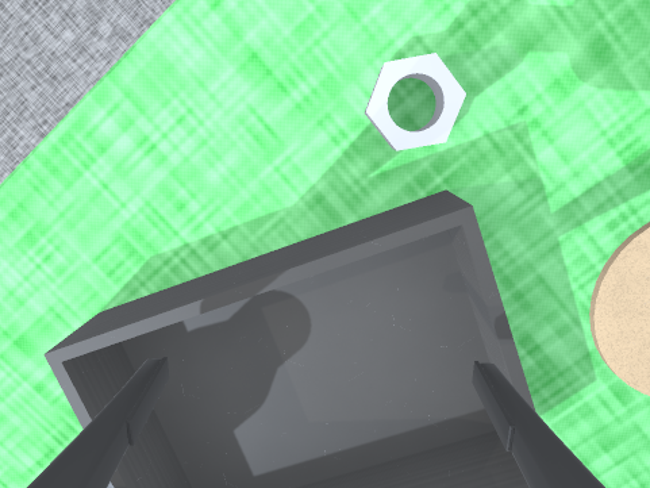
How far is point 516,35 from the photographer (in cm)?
19.0

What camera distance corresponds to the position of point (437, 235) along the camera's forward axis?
206mm

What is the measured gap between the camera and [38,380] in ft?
0.763

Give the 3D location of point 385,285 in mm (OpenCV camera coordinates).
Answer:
(26, 18, 212)

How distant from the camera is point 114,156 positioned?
206 mm

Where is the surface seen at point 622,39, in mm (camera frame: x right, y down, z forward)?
(114, -78, 189)

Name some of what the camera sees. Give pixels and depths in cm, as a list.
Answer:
- tray (311, 394): 22.5 cm
- nut (442, 93): 18.1 cm

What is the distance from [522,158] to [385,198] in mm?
57

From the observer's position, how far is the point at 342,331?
0.714 feet

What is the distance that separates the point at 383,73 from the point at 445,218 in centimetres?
5.9

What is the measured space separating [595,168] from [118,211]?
20.1 cm

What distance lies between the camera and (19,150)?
0.907m

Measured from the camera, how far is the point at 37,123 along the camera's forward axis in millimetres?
894

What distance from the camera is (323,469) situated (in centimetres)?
23.4

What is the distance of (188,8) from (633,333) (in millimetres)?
228
